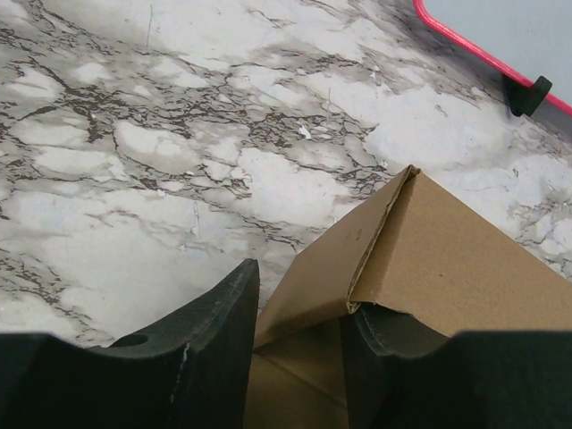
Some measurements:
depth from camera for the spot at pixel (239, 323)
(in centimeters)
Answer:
11.0cm.
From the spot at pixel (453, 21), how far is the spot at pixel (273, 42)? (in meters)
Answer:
0.151m.
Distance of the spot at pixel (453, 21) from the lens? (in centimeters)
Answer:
29.2cm.
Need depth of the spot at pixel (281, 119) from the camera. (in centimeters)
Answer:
22.5cm.
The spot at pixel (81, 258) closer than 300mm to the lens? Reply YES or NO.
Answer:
YES.
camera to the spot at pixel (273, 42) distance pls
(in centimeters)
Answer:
24.9cm.
